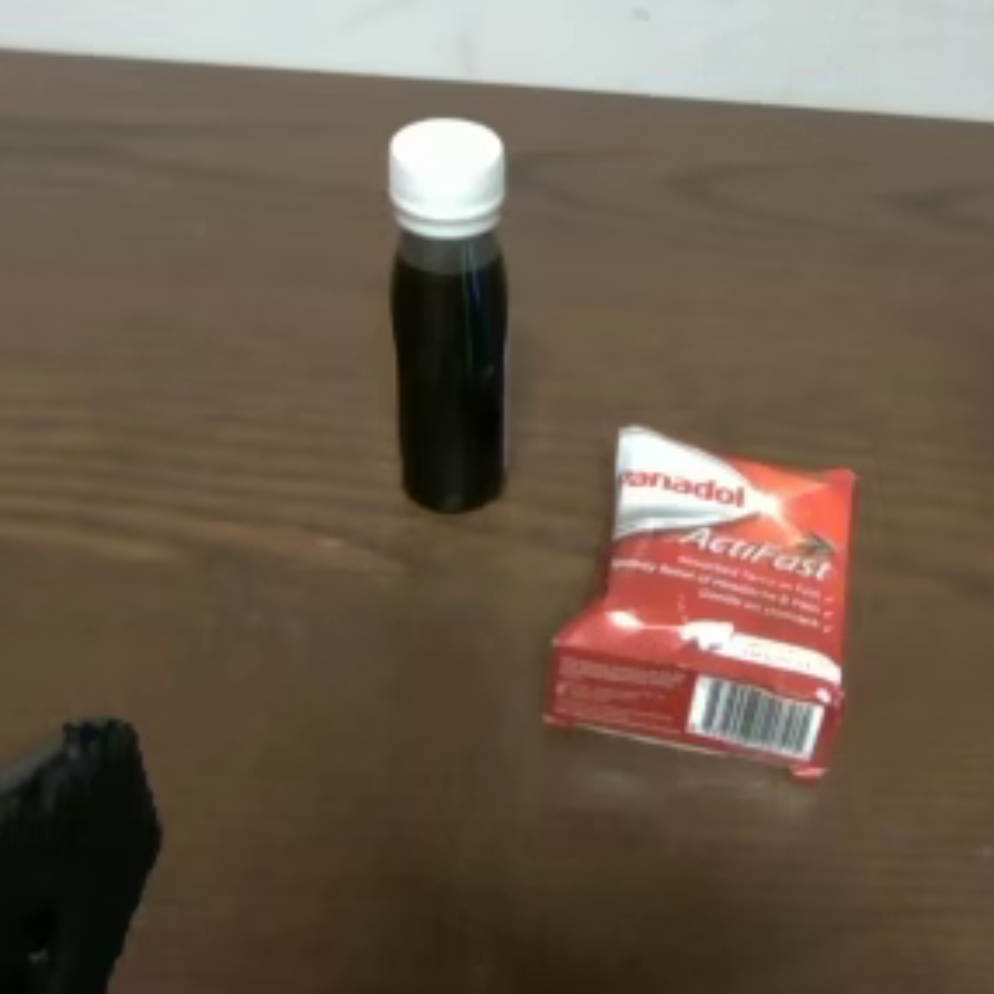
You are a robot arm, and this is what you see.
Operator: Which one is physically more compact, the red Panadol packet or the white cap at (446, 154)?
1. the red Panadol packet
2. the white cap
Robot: 2
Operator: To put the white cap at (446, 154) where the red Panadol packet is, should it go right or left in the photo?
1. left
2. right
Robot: 2
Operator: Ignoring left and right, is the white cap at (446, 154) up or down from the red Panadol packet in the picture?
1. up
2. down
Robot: 1
